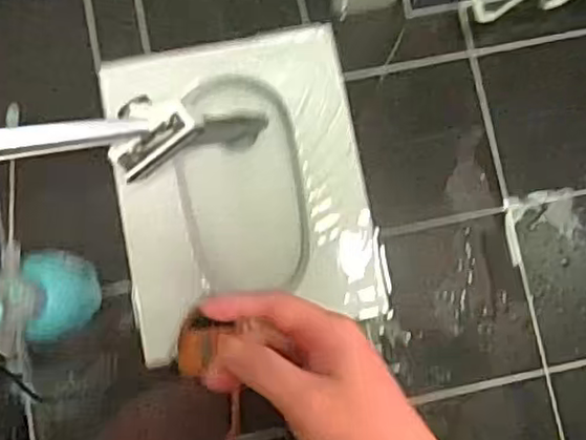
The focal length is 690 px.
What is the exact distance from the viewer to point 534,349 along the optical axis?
122.7 centimetres

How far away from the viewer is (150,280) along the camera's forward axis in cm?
124.8

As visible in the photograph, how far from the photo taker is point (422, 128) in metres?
1.288

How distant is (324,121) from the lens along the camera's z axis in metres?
1.275

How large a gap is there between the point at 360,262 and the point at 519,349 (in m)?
0.326

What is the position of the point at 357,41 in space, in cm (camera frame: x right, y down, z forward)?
(14.3, -39.0, 147.1)

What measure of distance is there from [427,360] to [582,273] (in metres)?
0.323

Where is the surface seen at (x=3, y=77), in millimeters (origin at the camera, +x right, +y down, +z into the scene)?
(-518, -259, 1262)

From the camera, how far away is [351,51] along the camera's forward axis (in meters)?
1.487

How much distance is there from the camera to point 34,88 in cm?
125.5

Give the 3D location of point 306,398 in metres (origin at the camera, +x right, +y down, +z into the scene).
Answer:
(0.007, 0.084, 0.334)

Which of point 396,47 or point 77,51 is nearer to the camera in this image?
point 77,51

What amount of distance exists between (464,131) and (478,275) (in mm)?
266

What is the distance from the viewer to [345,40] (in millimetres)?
1477

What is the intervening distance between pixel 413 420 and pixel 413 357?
905mm

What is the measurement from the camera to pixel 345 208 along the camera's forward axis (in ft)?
4.140

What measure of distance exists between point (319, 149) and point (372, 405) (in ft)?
3.159

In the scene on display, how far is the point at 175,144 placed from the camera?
0.961m

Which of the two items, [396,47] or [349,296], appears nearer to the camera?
[349,296]

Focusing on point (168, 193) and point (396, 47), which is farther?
point (396, 47)

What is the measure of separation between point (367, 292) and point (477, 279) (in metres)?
0.202
